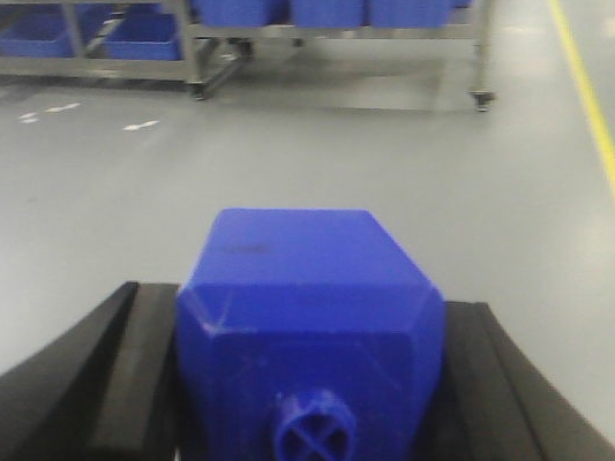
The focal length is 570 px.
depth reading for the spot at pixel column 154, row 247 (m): 1.89
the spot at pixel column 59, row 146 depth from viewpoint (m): 2.59
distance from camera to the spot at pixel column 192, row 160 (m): 2.39
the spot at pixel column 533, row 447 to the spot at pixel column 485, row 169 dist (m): 2.20
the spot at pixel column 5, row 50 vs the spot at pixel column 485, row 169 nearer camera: spot at pixel column 485, row 169
